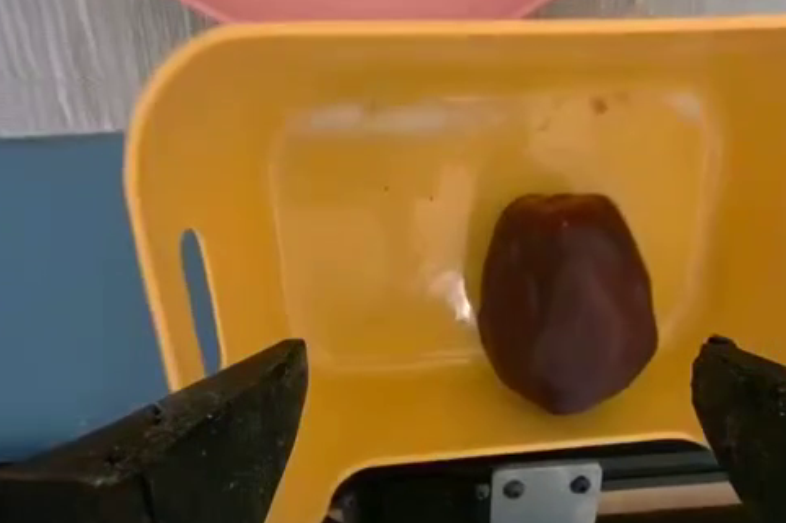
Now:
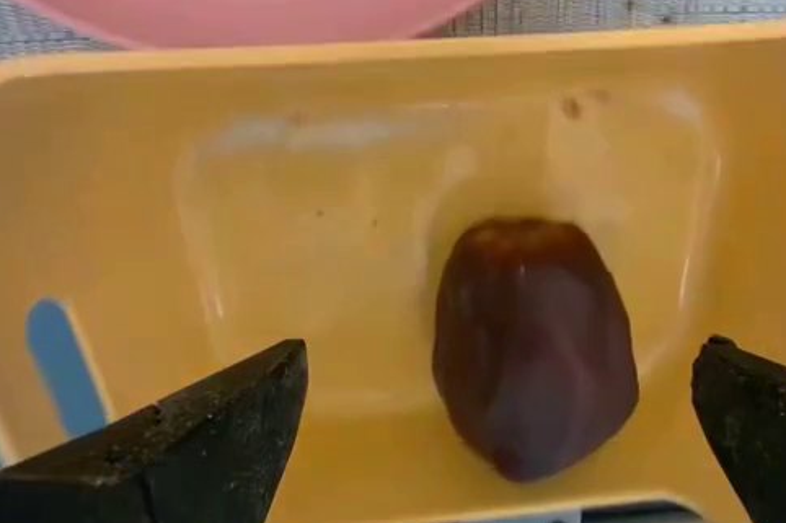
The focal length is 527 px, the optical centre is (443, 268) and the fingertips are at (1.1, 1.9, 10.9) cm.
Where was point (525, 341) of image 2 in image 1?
[566, 290]
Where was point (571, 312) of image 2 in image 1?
[604, 265]
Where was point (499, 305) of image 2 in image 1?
[543, 259]
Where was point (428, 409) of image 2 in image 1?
[472, 364]
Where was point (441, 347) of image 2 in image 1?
[487, 305]
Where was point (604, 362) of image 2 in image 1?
[632, 305]
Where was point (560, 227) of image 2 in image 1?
[593, 197]
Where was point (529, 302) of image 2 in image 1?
[569, 255]
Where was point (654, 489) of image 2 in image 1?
[674, 429]
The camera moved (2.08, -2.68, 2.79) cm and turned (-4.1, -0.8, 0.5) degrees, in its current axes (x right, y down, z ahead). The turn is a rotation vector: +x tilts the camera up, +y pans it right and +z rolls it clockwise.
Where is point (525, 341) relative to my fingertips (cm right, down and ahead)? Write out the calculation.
Match in image 1: (566, 290)
Lens distortion: small
Without the rotation = (566, 290) rotated by (4.1, 0.8, -0.5) degrees = (574, 251)
Parallax in y = 251 − 341 = -90 px
Pixels from centre = 251 − 268 = -17 px
Depth = (focal length × move down − pixels from centre × move ahead) ÷ parallax = (527 × (-2.68) − (-17) × 2.79) ÷ (-90) = (-1412.36 − (-47.43)) ÷ (-90) = -1364.93 ÷ (-90) = 15.2 cm
Right of the camera = (x − centre x) × depth ÷ focal length = (525 − 443) × 15.2 ÷ 527 = 2.4 cm
Down from the camera = (y − centre y) × depth ÷ focal length = (341 − 268) × 15.2 ÷ 527 = 2.1 cm
Offset = (right, down, depth) − fingertips = (2.4, 2.1, 15.2) − (1.1, 1.9, 10.9) = (1.3, 0.2, 4.3) cm
Is that point where the fingertips would close? no
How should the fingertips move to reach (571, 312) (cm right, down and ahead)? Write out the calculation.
Match in image 1: (604, 265)
Lens distortion: small
Without the rotation = (604, 265) rotated by (4.1, 0.8, -0.5) degrees = (612, 226)
Parallax in y = 226 − 312 = -86 px
Pixels from centre = 226 − 268 = -42 px
Depth = (focal length × move down − pixels from centre × move ahead) ÷ parallax = (527 × (-2.68) − (-42) × 2.79) ÷ (-86) = (-1412.36 − (-117.18)) ÷ (-86) = -1295.18 ÷ (-86) = 15.1 cm
Right of the camera = (x − centre x) × depth ÷ focal length = (571 − 443) × 15.1 ÷ 527 = 3.7 cm
Down from the camera = (y − centre y) × depth ÷ focal length = (312 − 268) × 15.1 ÷ 527 = 1.3 cm
Offset = (right, down, depth) − fingertips = (3.7, 1.3, 15.1) − (1.1, 1.9, 10.9) = (2.6, -0.6, 4.2) cm
Is that point where the fingertips would close? no
